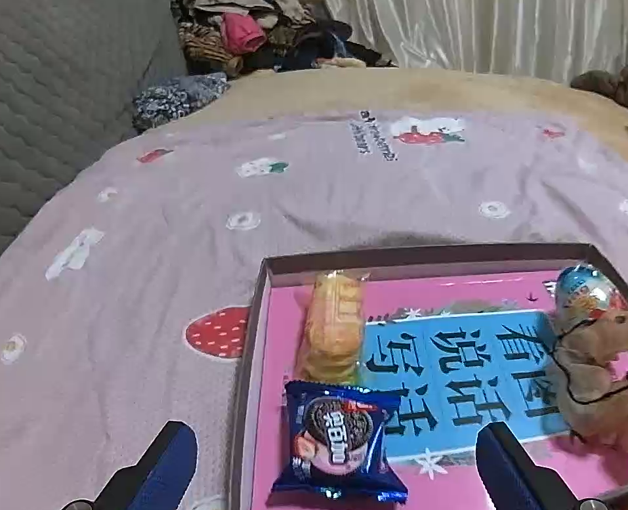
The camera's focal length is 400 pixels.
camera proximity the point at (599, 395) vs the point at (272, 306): The point at (599, 395)
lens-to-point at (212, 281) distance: 35.6 centimetres
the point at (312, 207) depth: 44.0 centimetres
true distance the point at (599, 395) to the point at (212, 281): 31.5 centimetres
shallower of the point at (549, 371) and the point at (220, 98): The point at (549, 371)
